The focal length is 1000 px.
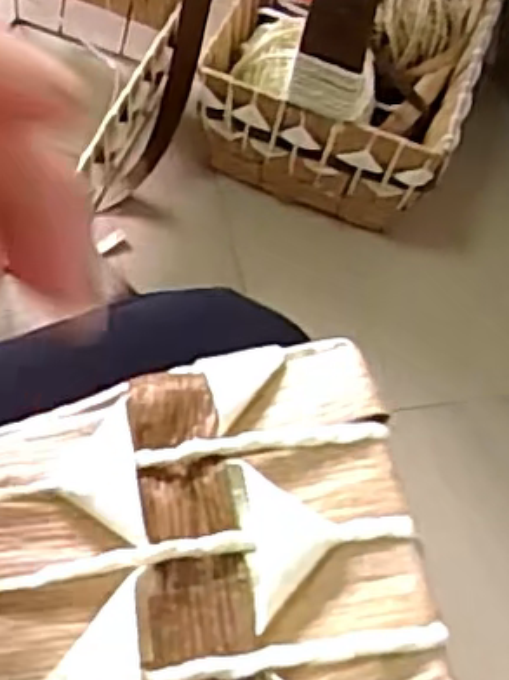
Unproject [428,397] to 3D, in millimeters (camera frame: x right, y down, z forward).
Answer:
(151, 48, 902)

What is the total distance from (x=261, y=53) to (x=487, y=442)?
39.6 cm

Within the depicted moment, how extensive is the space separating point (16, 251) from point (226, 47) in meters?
0.806

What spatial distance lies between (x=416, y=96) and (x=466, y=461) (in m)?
0.344

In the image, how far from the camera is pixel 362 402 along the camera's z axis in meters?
0.244

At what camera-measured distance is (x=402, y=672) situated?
0.217 m

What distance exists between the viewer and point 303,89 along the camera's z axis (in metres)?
0.810

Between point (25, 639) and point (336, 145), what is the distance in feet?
2.295

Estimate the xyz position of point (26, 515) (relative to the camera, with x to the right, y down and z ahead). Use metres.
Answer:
(-0.051, 0.039, 0.227)

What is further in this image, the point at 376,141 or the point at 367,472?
the point at 376,141

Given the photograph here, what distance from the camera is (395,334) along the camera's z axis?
3.012ft

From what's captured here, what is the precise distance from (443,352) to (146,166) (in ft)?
1.063

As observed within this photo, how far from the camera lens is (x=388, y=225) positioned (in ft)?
3.262

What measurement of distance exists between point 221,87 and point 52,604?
0.687m

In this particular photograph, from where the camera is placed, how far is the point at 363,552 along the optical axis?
22.8 cm

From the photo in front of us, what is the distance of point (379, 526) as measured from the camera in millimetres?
230

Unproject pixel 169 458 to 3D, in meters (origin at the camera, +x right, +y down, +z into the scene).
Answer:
(-0.020, 0.026, 0.233)

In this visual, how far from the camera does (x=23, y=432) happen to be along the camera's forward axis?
0.786 ft

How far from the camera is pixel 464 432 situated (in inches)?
35.48
